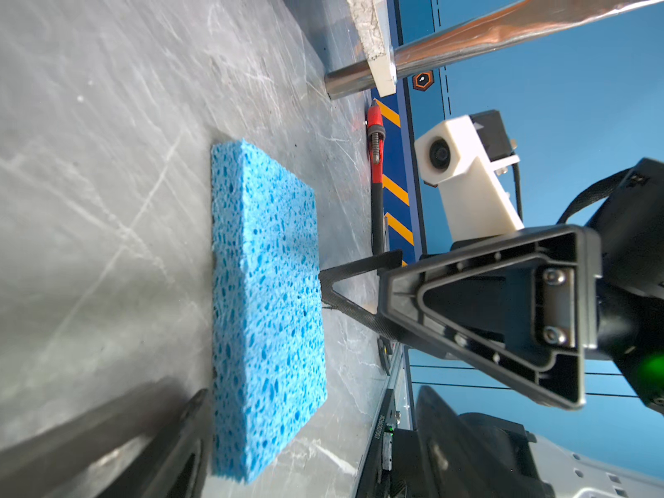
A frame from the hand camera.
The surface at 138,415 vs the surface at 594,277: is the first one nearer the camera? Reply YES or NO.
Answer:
YES
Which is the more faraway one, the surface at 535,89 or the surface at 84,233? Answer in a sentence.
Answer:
The surface at 535,89 is further away.
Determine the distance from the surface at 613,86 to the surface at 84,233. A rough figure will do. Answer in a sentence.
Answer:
I get 76 centimeters.
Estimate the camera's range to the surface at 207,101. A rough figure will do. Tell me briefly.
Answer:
About 11 centimeters.
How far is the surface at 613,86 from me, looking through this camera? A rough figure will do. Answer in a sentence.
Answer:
It's roughly 51 centimeters from the lens.
